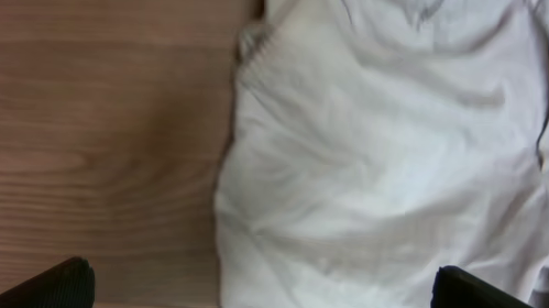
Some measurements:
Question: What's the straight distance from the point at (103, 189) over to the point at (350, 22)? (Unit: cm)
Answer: 23.5

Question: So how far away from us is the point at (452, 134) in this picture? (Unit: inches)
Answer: 11.5

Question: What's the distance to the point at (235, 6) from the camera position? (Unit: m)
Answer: 0.272

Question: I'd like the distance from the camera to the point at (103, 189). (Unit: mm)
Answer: 280

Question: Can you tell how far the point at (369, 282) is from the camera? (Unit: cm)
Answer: 30.1

